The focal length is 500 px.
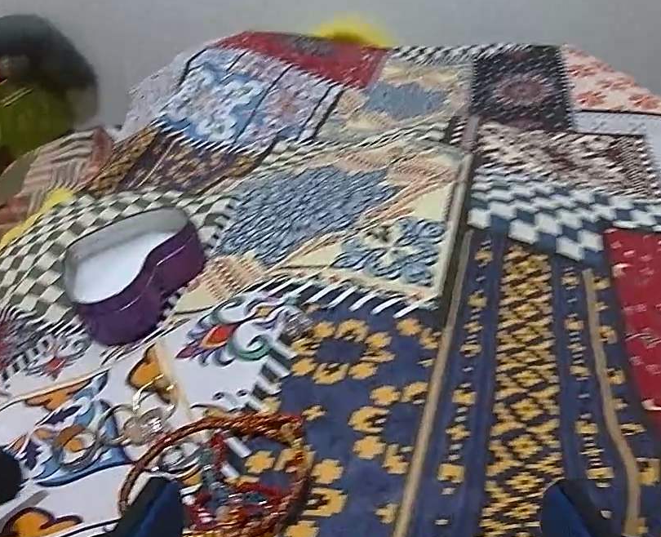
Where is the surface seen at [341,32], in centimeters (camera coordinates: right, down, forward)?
(2.4, -70.6, 138.2)

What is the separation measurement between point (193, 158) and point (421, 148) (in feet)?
0.913

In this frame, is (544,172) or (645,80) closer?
(544,172)

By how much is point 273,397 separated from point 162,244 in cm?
15.6

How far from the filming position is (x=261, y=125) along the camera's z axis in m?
0.596

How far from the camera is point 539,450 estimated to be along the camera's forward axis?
15.5 centimetres

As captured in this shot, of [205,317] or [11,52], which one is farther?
[11,52]

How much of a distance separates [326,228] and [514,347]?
0.501 ft

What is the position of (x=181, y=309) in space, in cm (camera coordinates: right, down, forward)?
(-9.2, 2.3, 30.2)

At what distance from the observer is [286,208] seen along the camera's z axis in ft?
1.177

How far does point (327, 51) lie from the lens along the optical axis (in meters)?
0.769

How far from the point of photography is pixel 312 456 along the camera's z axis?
159mm

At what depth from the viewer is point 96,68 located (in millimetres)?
1573

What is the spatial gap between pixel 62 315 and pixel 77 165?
0.811 m

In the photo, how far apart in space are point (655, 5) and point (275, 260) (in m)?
1.419

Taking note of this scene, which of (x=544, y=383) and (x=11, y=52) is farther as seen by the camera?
(x=11, y=52)

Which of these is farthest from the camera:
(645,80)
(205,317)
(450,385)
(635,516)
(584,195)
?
(645,80)

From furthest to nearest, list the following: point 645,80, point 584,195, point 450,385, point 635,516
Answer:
1. point 645,80
2. point 584,195
3. point 450,385
4. point 635,516

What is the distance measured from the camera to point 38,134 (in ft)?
4.940

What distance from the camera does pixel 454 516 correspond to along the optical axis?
0.432 feet

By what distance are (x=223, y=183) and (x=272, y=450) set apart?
37.6 cm

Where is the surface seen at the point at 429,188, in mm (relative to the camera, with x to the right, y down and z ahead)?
(60, -50, 306)

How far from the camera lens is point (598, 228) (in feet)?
0.949
